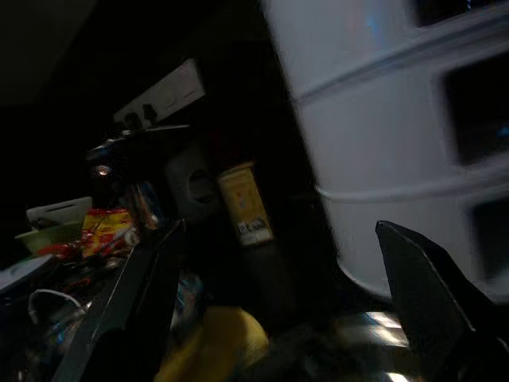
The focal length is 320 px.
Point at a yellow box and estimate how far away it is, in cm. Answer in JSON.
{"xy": [246, 206], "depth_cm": 60.4}
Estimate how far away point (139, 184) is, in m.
0.526
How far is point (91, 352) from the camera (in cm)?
6.0
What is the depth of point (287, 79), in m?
0.340
